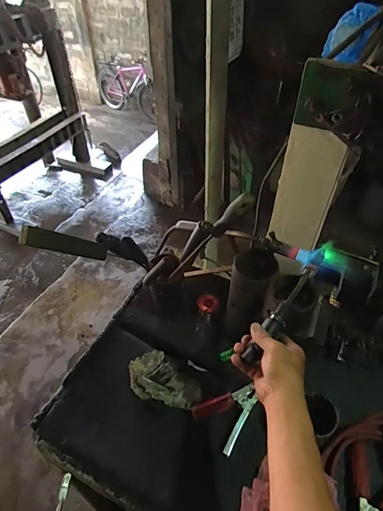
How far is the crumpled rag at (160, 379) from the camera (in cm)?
74.1
